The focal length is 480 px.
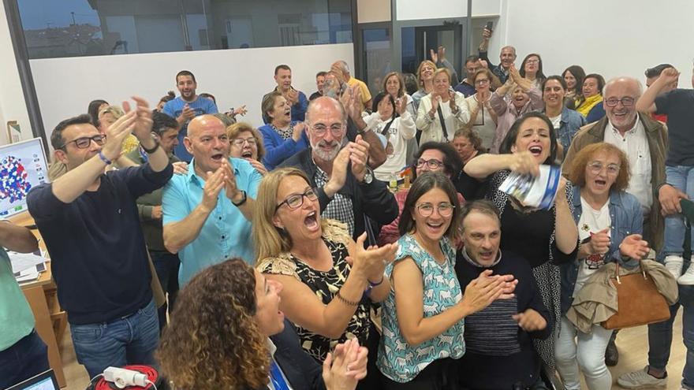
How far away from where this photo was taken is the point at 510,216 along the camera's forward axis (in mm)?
2373

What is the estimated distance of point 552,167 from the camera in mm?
2049

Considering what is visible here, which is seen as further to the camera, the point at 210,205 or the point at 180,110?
the point at 180,110

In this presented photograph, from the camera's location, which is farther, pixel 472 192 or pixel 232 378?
pixel 472 192

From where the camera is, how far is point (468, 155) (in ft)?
11.2

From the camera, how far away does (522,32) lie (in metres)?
7.36

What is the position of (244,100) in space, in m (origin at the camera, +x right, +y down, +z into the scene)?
(-1.45, -1.33, 6.76)

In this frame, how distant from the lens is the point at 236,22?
6.67m

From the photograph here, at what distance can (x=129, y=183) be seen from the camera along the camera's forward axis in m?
2.19

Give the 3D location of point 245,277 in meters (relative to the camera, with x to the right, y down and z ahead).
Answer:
(-0.28, 0.23, 1.35)

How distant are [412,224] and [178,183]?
1124 mm

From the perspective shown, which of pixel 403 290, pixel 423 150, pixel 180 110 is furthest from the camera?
pixel 180 110

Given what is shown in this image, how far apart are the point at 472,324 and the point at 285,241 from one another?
929mm

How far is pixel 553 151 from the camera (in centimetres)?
254

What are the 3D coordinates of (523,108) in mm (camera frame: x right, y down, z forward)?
(1755, -864, 4789)

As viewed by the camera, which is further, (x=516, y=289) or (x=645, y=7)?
(x=645, y=7)

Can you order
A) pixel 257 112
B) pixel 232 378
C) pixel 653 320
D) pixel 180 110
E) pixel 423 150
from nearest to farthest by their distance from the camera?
pixel 232 378 < pixel 653 320 < pixel 423 150 < pixel 180 110 < pixel 257 112

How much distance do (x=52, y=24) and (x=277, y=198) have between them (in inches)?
199

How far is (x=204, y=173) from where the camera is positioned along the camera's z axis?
2367mm

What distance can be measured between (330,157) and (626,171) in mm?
1525

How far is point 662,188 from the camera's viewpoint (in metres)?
2.78

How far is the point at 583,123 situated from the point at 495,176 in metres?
2.15

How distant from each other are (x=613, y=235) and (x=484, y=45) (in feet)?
19.0
